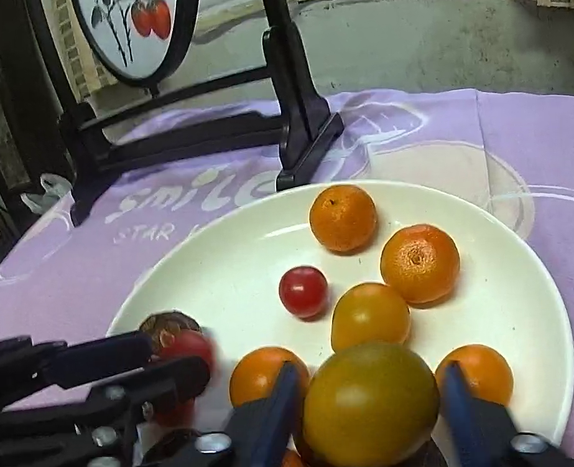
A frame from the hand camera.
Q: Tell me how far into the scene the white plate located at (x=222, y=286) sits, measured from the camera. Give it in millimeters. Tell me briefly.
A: 261 mm from the camera.
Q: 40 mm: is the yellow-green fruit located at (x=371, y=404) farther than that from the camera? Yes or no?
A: yes
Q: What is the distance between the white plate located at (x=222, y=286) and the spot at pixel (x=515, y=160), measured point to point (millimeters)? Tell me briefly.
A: roughly 245 mm
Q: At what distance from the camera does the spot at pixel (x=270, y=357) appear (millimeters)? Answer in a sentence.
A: The depth is 163 mm.
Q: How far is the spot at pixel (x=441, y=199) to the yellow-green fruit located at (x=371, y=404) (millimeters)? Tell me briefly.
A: Roughly 172 mm.
